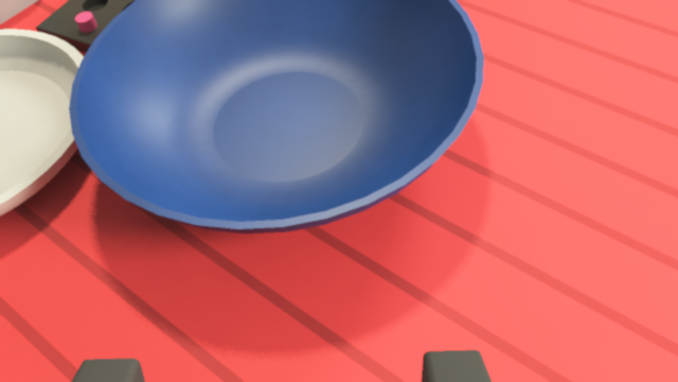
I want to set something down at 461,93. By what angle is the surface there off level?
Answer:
approx. 59 degrees
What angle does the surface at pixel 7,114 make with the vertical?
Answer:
approx. 90 degrees
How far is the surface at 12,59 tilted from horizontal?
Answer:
approx. 38 degrees
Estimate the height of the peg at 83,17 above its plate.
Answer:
approx. 7 millimetres
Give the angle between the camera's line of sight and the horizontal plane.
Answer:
approx. 52 degrees
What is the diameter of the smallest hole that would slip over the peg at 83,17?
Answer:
approx. 9 millimetres
